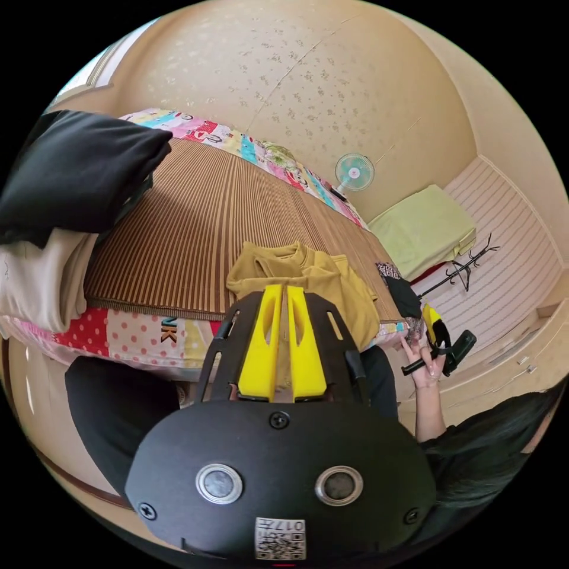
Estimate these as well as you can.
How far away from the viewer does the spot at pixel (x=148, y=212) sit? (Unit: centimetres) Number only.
25.6
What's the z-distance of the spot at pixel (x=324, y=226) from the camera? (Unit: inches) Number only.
30.3
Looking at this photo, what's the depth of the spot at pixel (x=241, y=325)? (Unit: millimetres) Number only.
87
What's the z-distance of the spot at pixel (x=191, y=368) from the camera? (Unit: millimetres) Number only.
219
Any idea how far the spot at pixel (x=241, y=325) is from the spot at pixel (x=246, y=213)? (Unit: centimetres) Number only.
45.3
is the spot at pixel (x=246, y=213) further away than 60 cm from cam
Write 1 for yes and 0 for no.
0
